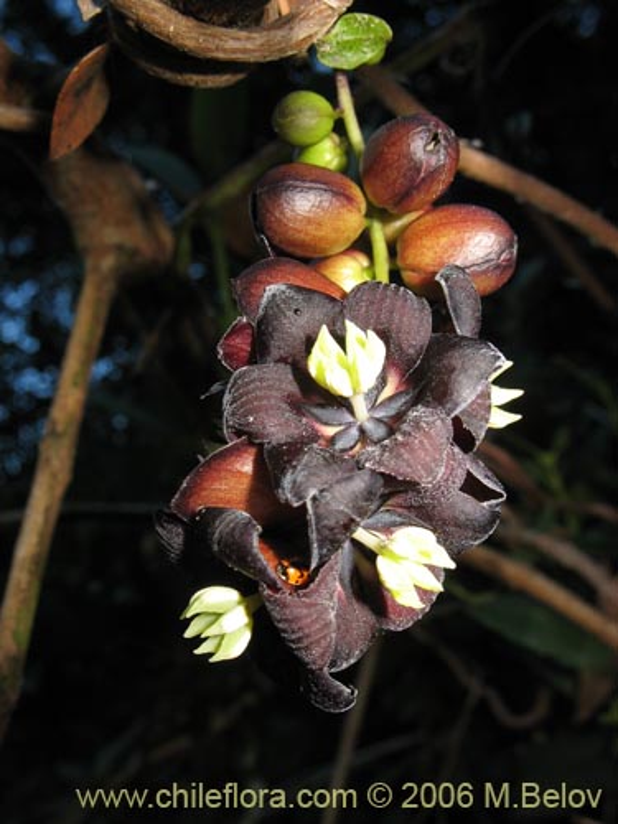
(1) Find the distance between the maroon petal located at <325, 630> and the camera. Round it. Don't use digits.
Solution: fifteen centimetres
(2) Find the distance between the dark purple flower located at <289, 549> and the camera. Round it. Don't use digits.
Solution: sixteen centimetres
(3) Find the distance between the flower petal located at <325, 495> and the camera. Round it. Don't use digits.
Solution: fourteen centimetres
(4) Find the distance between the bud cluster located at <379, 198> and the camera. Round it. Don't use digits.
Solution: seventeen centimetres
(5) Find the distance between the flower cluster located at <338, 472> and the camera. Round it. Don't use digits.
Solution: fifteen centimetres
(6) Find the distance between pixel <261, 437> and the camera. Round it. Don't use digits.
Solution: fifteen centimetres
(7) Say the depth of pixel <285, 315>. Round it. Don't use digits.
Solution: sixteen centimetres
